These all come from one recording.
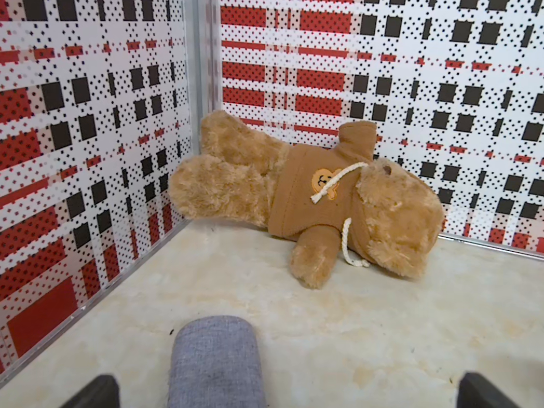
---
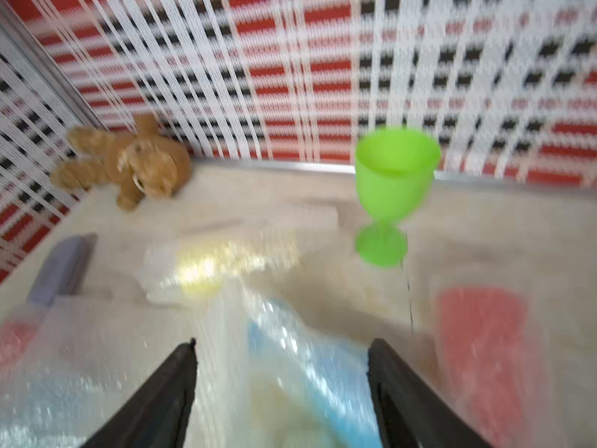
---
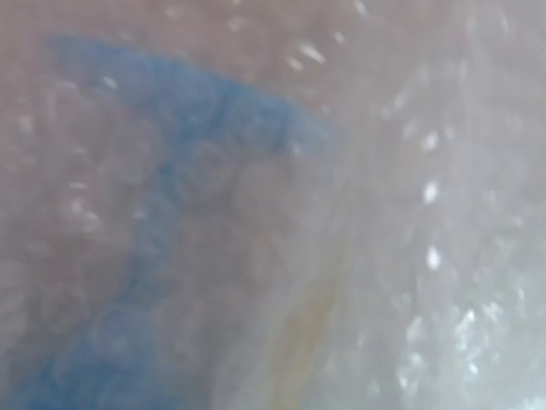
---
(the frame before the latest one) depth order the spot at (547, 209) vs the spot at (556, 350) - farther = The spot at (547, 209).
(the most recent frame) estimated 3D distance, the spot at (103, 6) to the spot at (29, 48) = 1.0in.
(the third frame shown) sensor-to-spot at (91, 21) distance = 5.6in.
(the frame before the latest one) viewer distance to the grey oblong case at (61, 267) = 17.0in.
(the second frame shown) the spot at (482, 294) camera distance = 10.3in.
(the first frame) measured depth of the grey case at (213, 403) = 8.7in.
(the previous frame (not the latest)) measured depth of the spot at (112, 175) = 20.8in.
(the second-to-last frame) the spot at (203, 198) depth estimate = 21.1in.
